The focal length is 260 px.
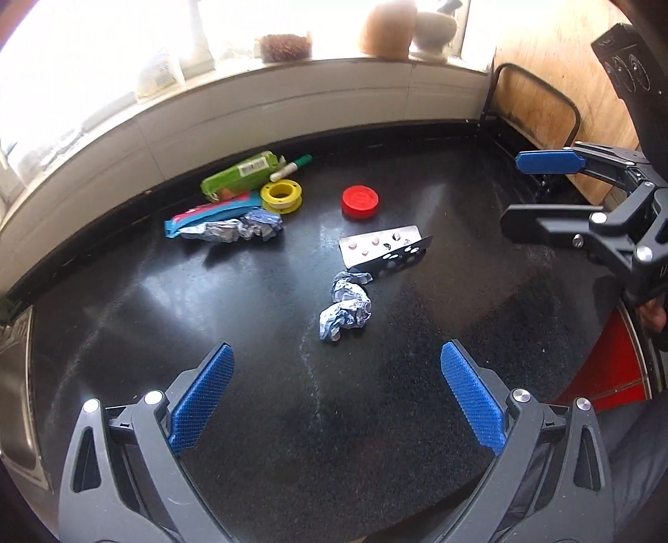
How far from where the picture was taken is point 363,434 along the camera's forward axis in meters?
0.205

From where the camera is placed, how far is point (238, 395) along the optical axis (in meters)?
0.221

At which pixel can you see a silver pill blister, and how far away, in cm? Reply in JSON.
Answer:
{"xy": [382, 251], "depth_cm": 30.9}

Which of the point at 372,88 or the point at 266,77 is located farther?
the point at 372,88

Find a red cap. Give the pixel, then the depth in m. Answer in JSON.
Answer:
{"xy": [360, 201], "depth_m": 0.331}

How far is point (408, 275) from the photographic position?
29.4 centimetres

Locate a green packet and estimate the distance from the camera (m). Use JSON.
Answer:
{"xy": [240, 173], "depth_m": 0.320}

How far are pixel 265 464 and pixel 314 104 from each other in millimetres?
469

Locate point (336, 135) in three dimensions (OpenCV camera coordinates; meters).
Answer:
(0.004, -0.229, 0.388)

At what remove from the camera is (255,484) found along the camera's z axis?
17.4 cm

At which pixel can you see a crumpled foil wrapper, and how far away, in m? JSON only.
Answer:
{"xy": [346, 307], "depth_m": 0.238}

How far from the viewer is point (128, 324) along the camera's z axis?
250mm

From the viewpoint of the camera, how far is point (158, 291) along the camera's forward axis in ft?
0.904

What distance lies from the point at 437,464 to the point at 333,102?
0.497 metres

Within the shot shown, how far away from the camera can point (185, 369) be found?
0.754 ft

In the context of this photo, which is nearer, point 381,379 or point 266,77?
point 381,379

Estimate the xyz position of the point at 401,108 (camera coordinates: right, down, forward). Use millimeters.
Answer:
(123, -302, 395)

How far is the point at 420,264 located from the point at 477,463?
0.247 m

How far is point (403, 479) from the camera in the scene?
0.179 metres

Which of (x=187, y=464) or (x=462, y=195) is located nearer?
(x=187, y=464)

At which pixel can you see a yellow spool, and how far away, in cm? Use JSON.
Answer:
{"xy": [281, 195], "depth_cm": 35.4}

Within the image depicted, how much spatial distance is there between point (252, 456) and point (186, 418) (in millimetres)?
179

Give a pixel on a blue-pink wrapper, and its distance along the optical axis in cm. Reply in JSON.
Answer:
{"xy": [209, 213], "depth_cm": 30.4}
